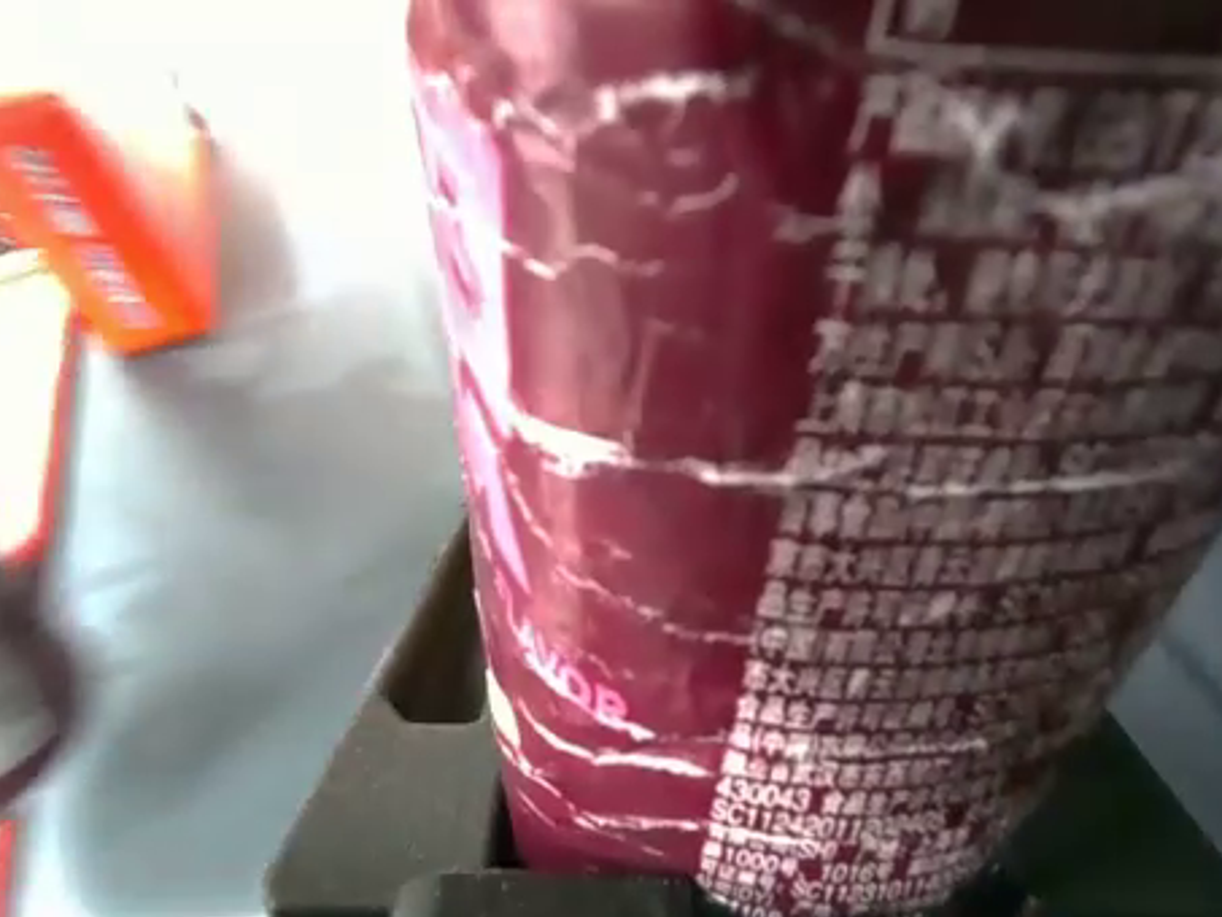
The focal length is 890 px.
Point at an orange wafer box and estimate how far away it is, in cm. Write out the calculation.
Position in the image: (98, 184)
Edge pixels: (55, 92), (191, 338)
Span in pixels = √((191 - 55)² + (338 - 92)²) = 281 px
Actual span ≈ 9.8 cm
Distance from the camera = focal length · actual span / span in pixels = 890 · 9.8 / 281 = 31.0 cm
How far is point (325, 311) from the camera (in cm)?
38.1
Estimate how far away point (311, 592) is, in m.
0.283
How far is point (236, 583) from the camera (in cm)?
28.9
